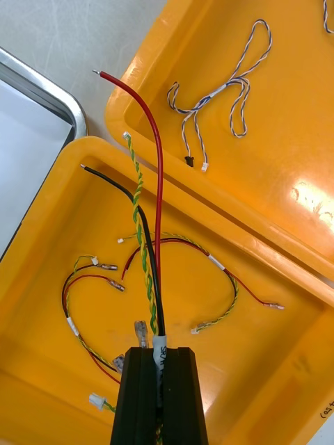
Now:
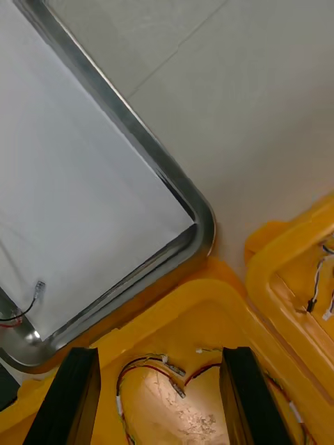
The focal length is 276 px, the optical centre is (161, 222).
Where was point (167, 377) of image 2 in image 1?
[103, 279]
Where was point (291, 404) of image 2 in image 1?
[210, 256]
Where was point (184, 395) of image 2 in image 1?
[123, 288]
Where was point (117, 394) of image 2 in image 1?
[67, 316]
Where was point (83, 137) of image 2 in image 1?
out of view
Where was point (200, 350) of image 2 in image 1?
[121, 240]
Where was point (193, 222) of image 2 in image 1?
[71, 125]
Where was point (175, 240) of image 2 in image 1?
[63, 146]
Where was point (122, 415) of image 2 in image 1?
[79, 336]
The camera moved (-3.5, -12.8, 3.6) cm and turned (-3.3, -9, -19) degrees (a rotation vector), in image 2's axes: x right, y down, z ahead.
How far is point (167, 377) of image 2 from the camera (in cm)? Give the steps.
In image 1: (103, 279)
Lens distortion: small
With the camera's turn undone = (103, 279) rotated by (3.3, 9, 19) degrees = (134, 247)
Parallax in y = 247 - 377 = -130 px
Pixels from centre = 247 - 222 = 25 px
Depth = (focal length * move down - pixels from centre * move ahead) / parallax = (276 * (-12.8) - 25 * 3.6) / (-130) = (-3532.8 - 90) / (-130) = -3622.8 / (-130) = 27.9 cm
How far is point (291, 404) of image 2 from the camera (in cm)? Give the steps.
In image 1: (210, 256)
Lens distortion: too large to triangulate
Depth: about 25.4 cm
